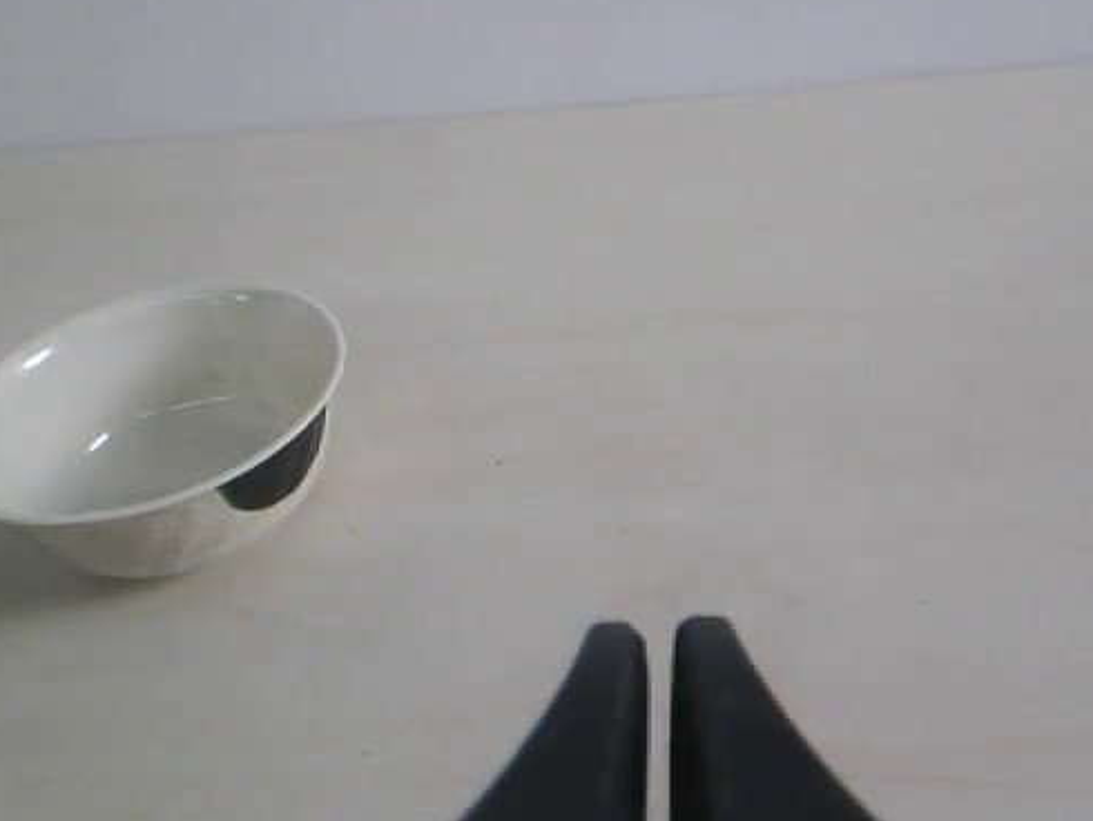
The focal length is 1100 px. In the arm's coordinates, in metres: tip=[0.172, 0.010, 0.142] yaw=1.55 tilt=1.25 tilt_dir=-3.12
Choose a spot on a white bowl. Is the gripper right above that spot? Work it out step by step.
White bowl: pixel (152, 433)
Where the gripper would land: below the image
Offset right in the image ≈ -0.201 m
Offset up in the image ≈ 0.240 m
Image right, in the arm's axes = (cos(yaw), sin(yaw)) = (cos(1.55), sin(1.55)) = (0.021, 1.000)
Image up, in the arm's axes = (-sin(yaw), cos(yaw)) = (-1.000, 0.021)
Move = offset right × image right + offset up × image up = -0.201 × (0.021, 1.000) + 0.240 × (-1.000, 0.021) = (-0.244, -0.196) m
Goal = tip + move = (0.172, 0.010) + (-0.244, -0.196) = (-0.072, -0.186) m
Length of the move = √((-0.244)² + (-0.196)²) = 0.313 m
Lined up (within 0.02 m)? 0.313 ≥ 0.02, so no
